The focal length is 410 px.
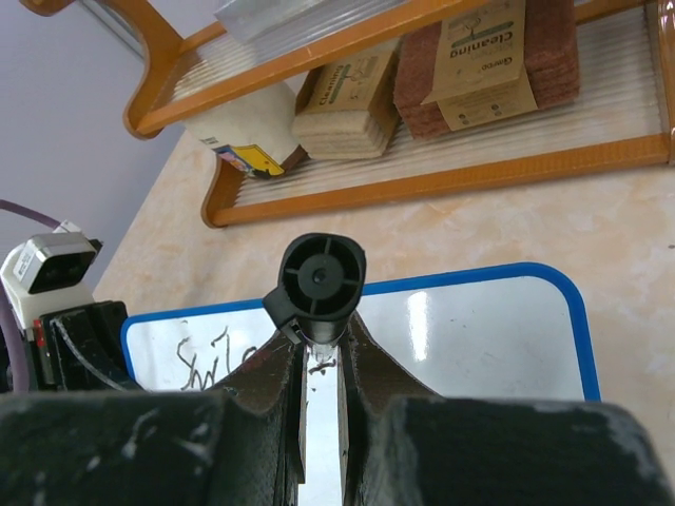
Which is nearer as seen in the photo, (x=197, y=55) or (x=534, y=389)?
(x=534, y=389)

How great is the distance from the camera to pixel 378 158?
44.4cm

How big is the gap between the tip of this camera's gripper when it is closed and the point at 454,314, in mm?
71

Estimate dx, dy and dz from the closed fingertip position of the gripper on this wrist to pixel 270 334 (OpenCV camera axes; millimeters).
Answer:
(-35, 25, 92)

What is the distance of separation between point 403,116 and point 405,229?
10.7 cm

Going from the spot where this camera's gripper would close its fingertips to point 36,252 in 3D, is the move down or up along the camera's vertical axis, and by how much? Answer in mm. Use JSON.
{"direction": "up", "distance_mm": 23}

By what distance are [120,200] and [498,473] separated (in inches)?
32.76

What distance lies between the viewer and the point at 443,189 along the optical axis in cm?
37.0

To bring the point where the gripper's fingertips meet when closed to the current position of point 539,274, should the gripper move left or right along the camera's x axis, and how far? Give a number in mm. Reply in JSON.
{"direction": "right", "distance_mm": 89}

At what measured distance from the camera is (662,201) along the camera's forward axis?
286mm

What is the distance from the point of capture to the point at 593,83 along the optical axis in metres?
0.353

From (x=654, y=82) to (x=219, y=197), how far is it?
0.467m

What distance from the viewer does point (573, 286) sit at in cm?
16.8

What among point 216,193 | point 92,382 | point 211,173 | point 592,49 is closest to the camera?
point 92,382

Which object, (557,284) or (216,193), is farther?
(216,193)

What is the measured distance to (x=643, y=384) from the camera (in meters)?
0.248

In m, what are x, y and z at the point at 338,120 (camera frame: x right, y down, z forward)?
(0.000, -0.137, 0.417)

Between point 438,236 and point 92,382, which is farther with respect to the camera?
point 438,236

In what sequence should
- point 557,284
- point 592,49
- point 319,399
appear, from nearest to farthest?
1. point 557,284
2. point 319,399
3. point 592,49

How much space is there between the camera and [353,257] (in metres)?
0.076

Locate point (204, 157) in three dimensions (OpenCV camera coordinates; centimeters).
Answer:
(-22.1, -16.4, 68.3)

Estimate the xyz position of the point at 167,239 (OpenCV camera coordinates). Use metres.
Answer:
(-0.259, -0.026, 0.625)

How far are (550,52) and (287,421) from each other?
0.340 meters

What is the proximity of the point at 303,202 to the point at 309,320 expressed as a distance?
39.1cm

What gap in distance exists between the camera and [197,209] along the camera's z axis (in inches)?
24.33

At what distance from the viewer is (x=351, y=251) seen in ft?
0.246

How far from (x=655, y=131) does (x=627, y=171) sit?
3.7 cm
